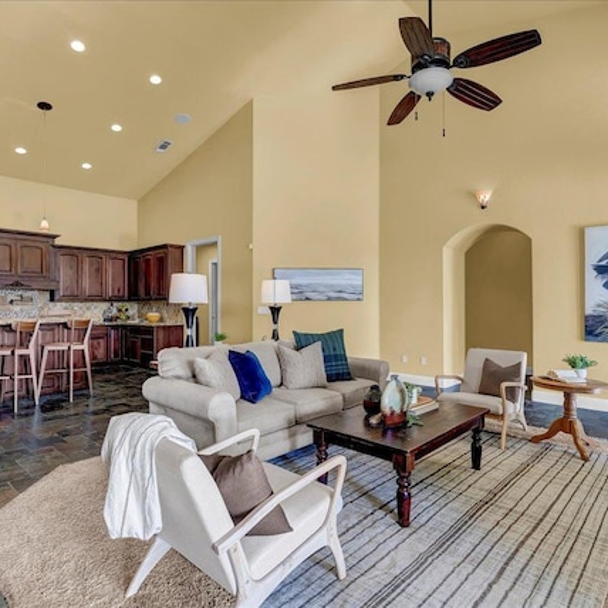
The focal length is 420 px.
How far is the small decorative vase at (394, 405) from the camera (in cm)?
272.1
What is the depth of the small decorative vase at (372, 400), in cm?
293.9
